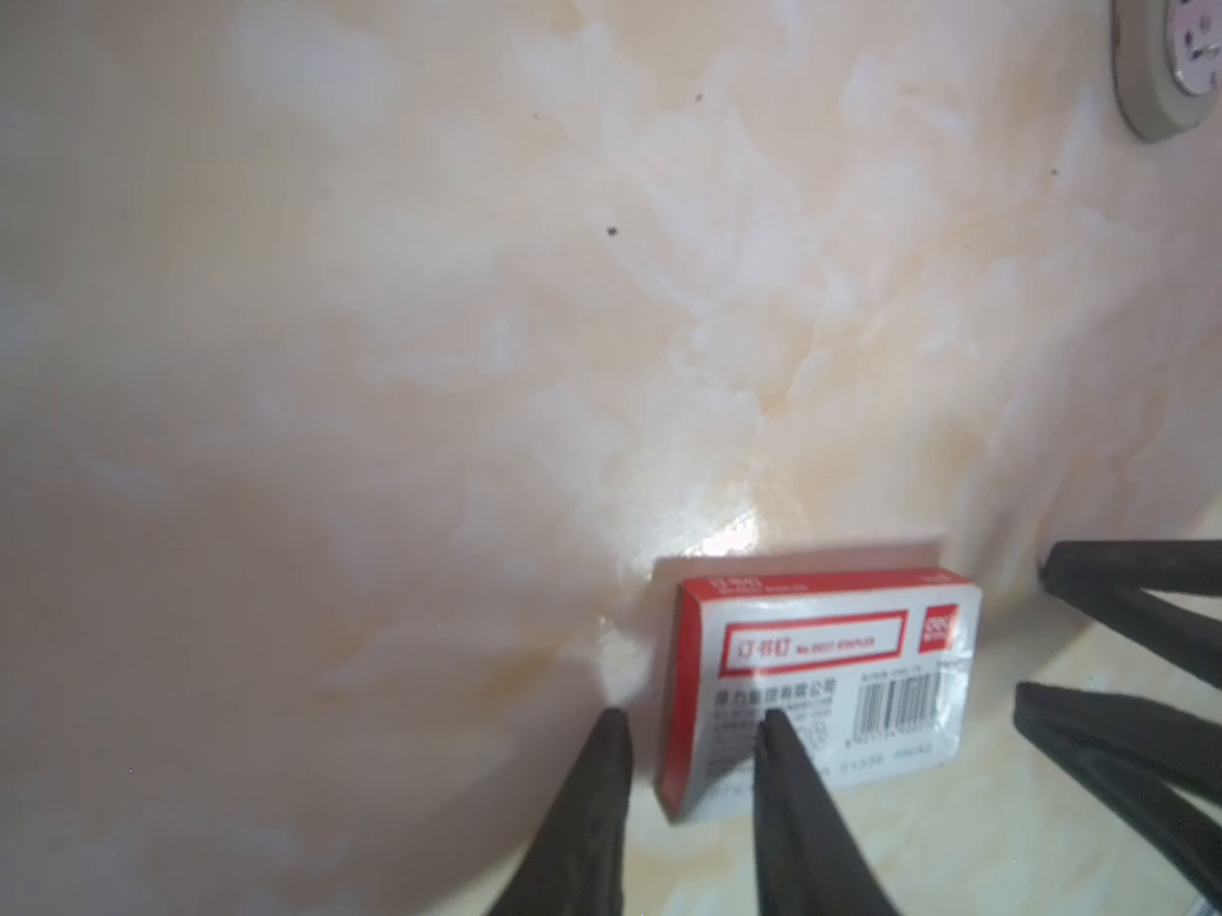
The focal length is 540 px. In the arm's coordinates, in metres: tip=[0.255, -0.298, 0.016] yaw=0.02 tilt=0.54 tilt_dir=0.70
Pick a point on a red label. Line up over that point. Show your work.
Red label: at (938, 631)
Where the gripper would land: (681, 738)
Error right in the picture: about 0.058 m
Error up in the picture: about 0.008 m
Picture right, in the arm's axes = (cos(yaw), sin(yaw)) = (cos(0.02), sin(0.02)) = (1.000, 0.020)
Picture up, in the arm's axes = (-sin(yaw), cos(yaw)) = (-0.020, 1.000)
Move = error right * picture right + error up * picture up = 0.058 * (1.000, 0.020) + 0.008 * (-0.020, 1.000) = (0.058, 0.009) m
Target = tip + move = (0.255, -0.298) + (0.058, 0.009) = (0.313, -0.289) m
Distance to move = sqrt(0.058^2 + 0.009^2) = 0.059 m
Already lined up (within 0.02 m)? 0.059 >= 0.02, so no
